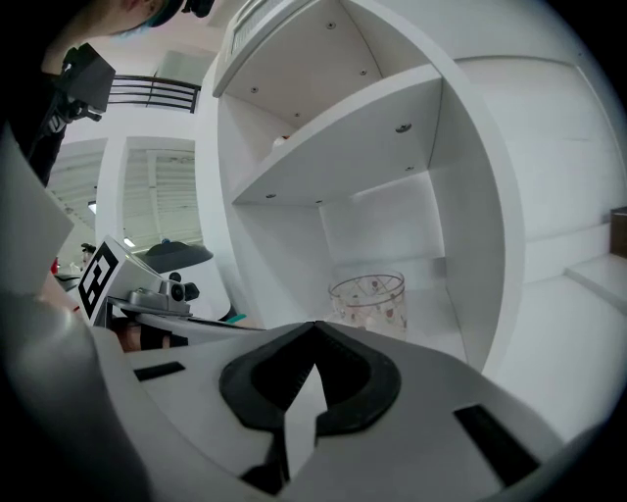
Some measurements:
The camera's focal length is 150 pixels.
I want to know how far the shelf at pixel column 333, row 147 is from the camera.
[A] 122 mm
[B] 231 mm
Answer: A
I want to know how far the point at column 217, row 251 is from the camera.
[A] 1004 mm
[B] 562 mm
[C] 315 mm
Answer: A
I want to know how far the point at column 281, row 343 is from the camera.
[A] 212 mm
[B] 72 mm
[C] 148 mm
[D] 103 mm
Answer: B
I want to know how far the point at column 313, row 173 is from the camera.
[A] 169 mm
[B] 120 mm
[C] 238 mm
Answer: A
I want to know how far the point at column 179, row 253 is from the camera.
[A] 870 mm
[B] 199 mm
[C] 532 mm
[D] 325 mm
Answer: C
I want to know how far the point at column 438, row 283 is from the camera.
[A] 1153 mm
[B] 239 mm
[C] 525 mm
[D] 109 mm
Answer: B
